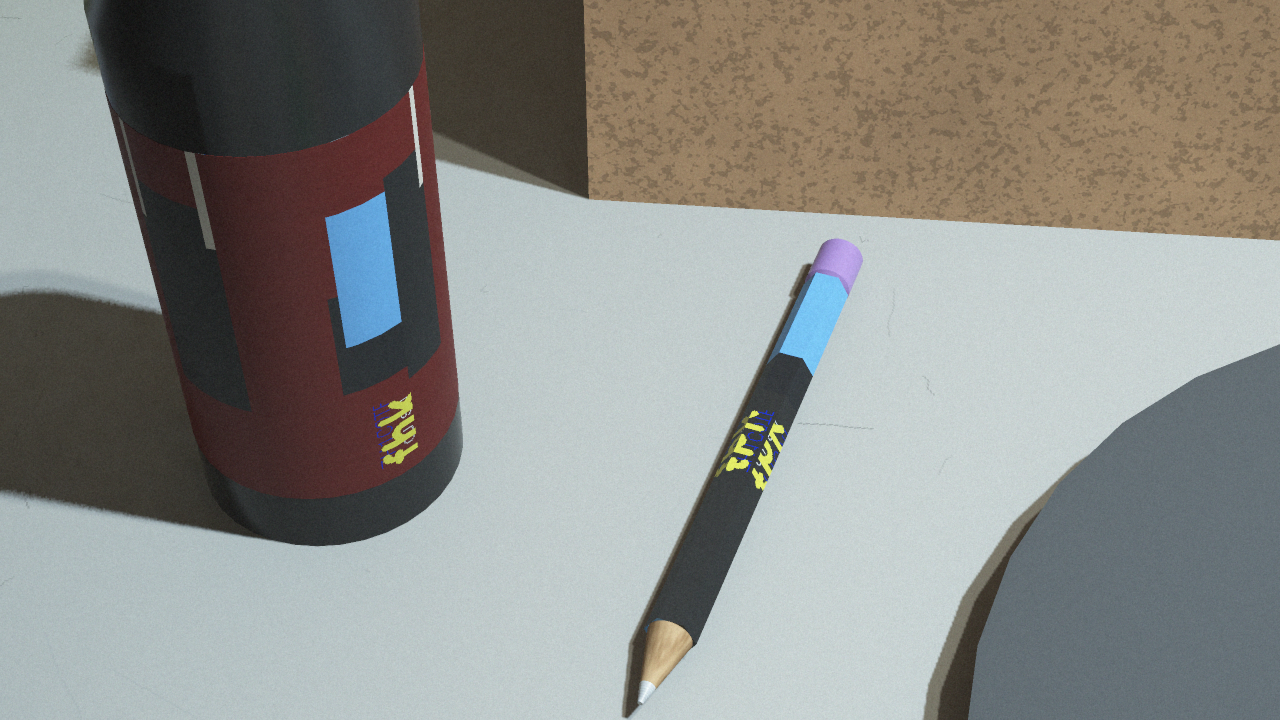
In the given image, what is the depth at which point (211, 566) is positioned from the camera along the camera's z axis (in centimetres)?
36.4

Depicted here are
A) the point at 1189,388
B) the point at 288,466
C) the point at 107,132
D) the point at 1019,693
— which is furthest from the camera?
the point at 107,132

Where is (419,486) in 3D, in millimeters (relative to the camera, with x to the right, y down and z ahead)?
(-46, 27, 369)

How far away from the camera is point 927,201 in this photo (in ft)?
1.442

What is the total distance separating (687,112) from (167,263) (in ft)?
0.491

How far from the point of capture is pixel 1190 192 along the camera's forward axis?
43.0 cm

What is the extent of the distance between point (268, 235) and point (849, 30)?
0.160 metres

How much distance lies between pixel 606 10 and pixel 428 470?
11.8 centimetres

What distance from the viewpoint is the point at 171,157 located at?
300 mm

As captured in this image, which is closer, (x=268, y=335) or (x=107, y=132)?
(x=268, y=335)

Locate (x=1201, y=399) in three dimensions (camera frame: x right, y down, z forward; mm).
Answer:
(121, 8, 377)

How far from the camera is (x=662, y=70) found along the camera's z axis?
420 millimetres

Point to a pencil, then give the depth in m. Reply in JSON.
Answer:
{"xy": [746, 465], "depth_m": 0.370}

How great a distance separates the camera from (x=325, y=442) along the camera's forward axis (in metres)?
0.346

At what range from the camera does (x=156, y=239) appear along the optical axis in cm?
32.1

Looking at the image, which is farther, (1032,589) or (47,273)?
(47,273)

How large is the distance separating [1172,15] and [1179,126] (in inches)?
1.24

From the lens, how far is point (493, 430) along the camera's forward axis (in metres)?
0.391
